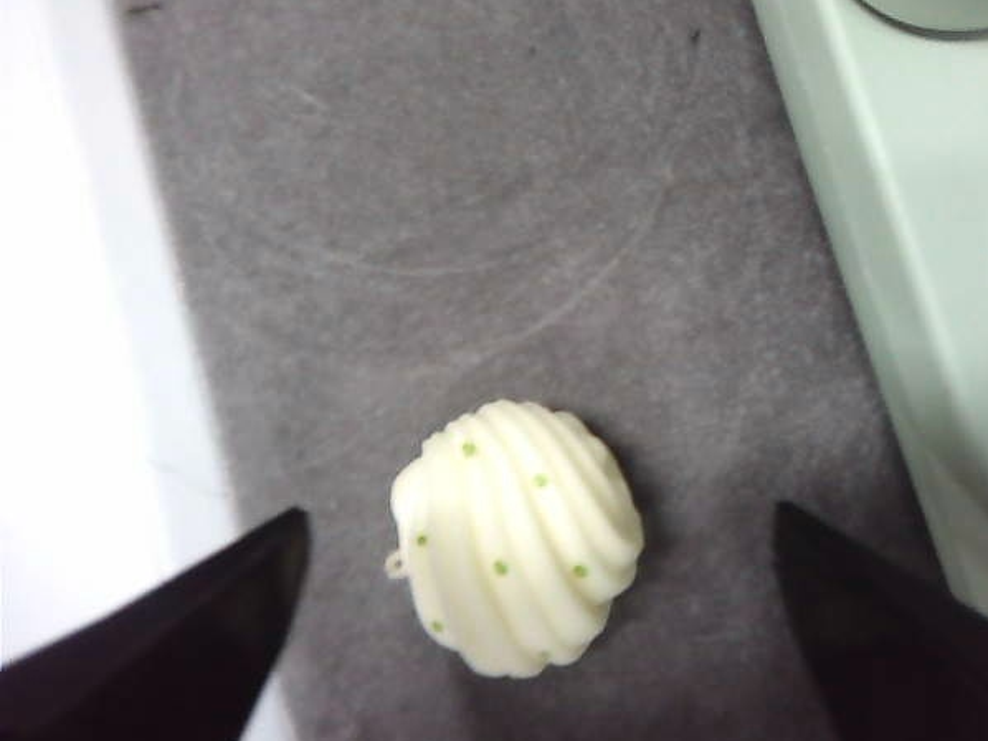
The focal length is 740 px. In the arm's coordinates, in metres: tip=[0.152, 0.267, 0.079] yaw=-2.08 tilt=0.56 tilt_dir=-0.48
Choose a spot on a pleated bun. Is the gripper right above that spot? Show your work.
Pleated bun: pixel (519, 540)
Where the gripper would land: (547, 523)
Offset right in the picture: about -0.006 m
Offset up in the picture: about -0.003 m
Picture right, in the arm's axes = (cos(yaw), sin(yaw)) = (cos(-2.08), sin(-2.08)) = (-0.487, -0.873)
Picture up, in the arm's axes = (-sin(yaw), cos(yaw)) = (0.873, -0.487)
Move = offset right * picture right + offset up * picture up = -0.006 * (-0.487, -0.873) + (-0.003) * (0.873, -0.487) = (0.000, 0.007) m
Target = tip + move = (0.152, 0.267) + (0.000, 0.007) = (0.152, 0.274) m
Distance to move = sqrt(0.000^2 + 0.007^2) = 0.007 m
Lined up (within 0.02 m)? 0.007 < 0.02, so yes
